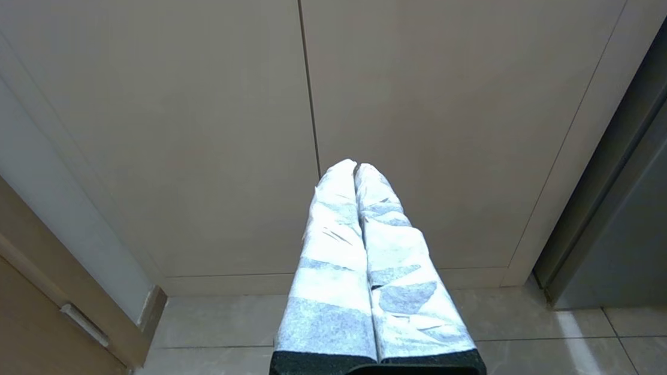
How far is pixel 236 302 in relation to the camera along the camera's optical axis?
108.7 centimetres

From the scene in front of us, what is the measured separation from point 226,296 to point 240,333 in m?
0.128

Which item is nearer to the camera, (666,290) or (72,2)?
(72,2)

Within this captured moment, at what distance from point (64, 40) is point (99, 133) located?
0.570 ft

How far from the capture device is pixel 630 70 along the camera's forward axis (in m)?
0.638

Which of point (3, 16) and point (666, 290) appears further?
point (666, 290)

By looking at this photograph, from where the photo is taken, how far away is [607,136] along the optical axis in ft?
2.438

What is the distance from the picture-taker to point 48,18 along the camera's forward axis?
1.791 ft

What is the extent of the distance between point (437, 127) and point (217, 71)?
387 mm

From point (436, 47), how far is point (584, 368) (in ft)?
2.716

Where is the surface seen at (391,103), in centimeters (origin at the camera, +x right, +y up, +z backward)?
(9.7, 14.2, -67.0)

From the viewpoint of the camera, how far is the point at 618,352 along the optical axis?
93.3cm

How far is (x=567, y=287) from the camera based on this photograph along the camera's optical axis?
3.035 feet

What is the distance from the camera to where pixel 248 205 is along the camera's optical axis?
32.98 inches

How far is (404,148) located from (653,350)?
0.805 meters

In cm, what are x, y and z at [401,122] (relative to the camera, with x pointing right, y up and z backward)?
(11.9, 11.5, -69.6)

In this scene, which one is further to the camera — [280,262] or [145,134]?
[280,262]

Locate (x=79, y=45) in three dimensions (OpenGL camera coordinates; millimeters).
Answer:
(-384, 214, -576)

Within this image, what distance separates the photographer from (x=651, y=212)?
74.7cm

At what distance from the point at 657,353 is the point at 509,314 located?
32.7 cm

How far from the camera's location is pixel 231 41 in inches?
23.01
